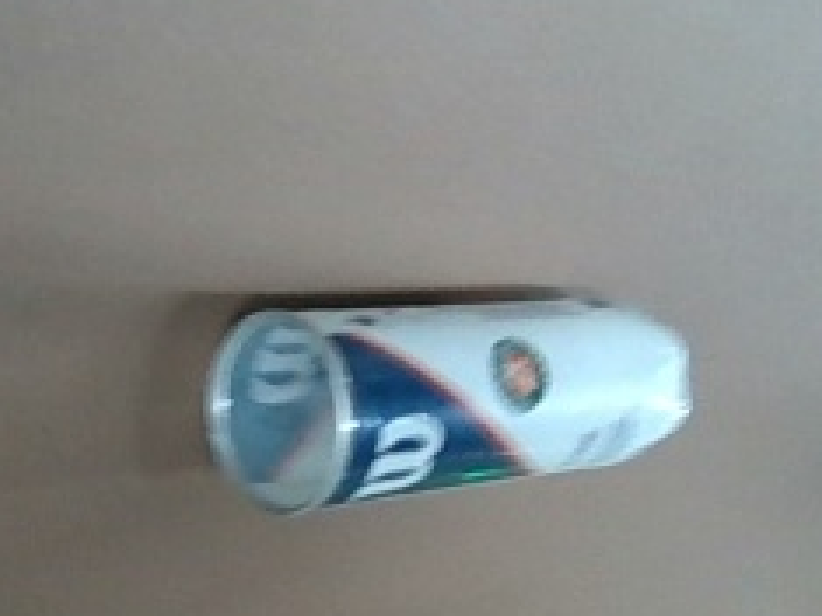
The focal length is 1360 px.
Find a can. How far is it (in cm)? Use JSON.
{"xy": [334, 404], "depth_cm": 47.5}
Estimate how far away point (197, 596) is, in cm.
56.5
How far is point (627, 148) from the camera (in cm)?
61.7
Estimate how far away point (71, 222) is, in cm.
45.7
